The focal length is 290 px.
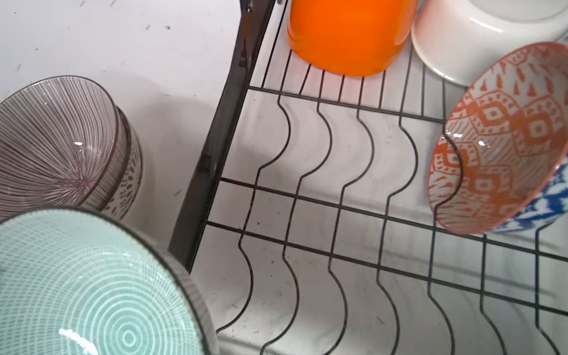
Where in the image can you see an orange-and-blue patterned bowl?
[509,138]

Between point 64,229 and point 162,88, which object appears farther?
point 162,88

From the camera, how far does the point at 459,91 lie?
0.957 feet

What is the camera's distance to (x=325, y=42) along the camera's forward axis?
0.269m

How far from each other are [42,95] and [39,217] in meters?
0.158

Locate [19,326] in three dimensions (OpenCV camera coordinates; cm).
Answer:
(-11.6, 6.1, 11.0)

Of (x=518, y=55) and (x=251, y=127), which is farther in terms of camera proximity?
(x=251, y=127)

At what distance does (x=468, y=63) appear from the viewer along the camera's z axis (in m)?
0.268

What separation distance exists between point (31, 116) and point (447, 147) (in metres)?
0.331

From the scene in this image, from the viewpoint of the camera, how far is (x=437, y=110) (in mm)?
290

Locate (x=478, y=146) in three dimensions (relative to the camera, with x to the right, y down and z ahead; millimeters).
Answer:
(155, -21, 266)

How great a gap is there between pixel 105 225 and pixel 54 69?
1.056ft

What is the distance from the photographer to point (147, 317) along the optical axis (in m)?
0.126

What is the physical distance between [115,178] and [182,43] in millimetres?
213

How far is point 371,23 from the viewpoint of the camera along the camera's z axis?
0.251 m

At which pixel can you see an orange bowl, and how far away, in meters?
(351, 7), 0.244 meters

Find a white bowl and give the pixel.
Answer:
(496, 11)

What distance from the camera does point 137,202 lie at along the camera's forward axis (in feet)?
0.649

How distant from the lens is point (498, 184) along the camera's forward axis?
0.252 metres

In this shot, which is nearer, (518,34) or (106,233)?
(106,233)
